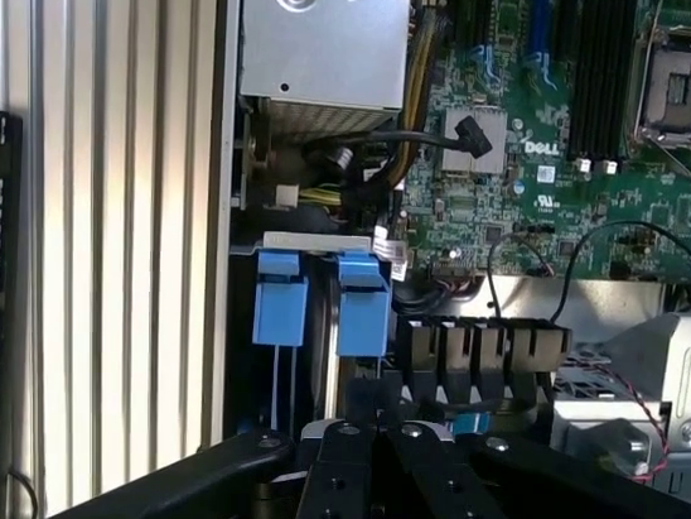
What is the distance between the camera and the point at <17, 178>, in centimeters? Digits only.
32.1
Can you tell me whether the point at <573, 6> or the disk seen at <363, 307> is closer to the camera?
disk seen at <363, 307>
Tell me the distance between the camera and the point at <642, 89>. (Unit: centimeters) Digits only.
35.6
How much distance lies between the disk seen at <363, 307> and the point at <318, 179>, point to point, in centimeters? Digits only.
14.7
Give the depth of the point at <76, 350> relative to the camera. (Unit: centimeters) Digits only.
35.4
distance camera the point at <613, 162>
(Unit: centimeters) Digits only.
35.5
